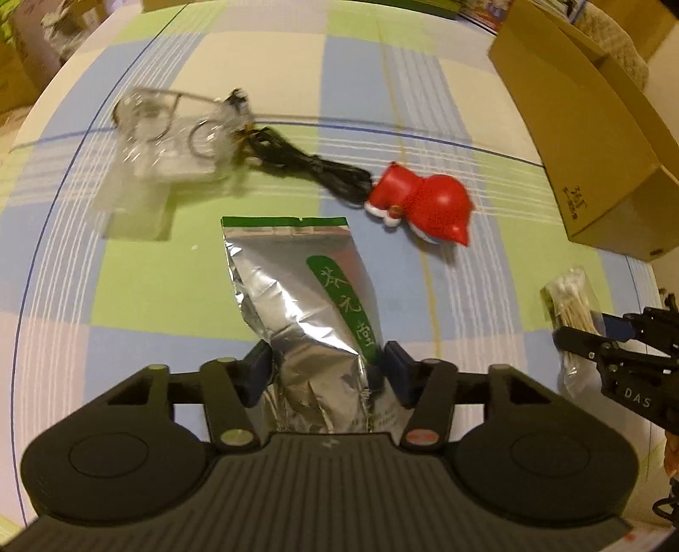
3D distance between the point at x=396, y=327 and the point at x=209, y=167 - 15 cm
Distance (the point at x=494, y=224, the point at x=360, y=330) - 17 cm
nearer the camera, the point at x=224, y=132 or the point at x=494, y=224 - the point at x=224, y=132
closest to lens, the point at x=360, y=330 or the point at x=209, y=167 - the point at x=360, y=330
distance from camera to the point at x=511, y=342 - 20 cm
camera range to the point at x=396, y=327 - 19 cm
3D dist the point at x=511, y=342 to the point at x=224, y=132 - 24 cm
